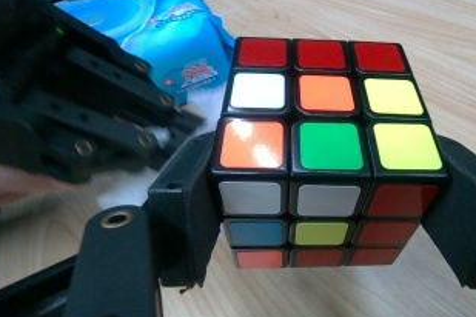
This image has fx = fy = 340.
The estimated width of the colourful puzzle cube is 5 cm.
The z-distance from the camera to the colourful puzzle cube is 7 cm.
